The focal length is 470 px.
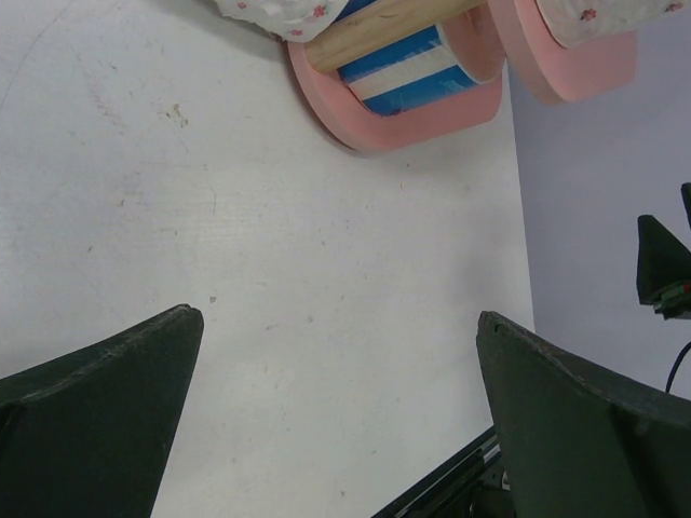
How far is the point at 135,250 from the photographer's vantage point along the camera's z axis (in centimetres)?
29.0

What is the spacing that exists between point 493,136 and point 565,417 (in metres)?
0.66

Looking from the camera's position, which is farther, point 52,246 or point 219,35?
point 219,35

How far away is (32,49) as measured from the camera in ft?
0.84

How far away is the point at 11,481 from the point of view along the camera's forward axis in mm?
68

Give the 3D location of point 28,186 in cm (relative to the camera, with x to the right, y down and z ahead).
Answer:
(-16.9, -3.9, 25.1)

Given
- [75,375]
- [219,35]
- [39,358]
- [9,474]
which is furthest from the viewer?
[219,35]

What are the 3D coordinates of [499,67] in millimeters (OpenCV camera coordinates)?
(128, -159, 386)

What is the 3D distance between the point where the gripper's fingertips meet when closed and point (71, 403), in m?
0.08

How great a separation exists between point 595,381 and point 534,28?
266 millimetres

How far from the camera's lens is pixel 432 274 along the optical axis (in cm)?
53.4

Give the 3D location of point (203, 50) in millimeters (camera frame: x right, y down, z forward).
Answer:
(-102, -150, 336)

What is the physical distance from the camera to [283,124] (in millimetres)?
387

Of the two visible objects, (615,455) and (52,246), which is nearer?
(615,455)

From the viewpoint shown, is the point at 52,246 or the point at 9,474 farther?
the point at 52,246

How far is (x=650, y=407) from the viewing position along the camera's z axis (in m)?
0.07

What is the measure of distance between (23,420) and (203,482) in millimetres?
274

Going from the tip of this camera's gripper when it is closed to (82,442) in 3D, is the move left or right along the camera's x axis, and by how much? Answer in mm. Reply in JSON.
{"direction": "left", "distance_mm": 46}

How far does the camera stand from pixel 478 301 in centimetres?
61.5

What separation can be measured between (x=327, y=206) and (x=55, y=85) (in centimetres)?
22.0

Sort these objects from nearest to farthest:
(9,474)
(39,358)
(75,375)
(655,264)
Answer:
(9,474) → (75,375) → (39,358) → (655,264)

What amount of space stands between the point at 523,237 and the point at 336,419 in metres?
0.47

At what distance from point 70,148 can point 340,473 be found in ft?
1.06

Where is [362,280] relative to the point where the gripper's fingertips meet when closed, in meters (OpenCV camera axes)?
(0.019, 0.001, 0.295)

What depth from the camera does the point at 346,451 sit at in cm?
41.1

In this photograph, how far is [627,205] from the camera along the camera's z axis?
0.67 m

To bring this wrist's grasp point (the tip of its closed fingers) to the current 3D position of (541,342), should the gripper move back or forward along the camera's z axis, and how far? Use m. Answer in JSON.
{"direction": "back", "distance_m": 0.037}
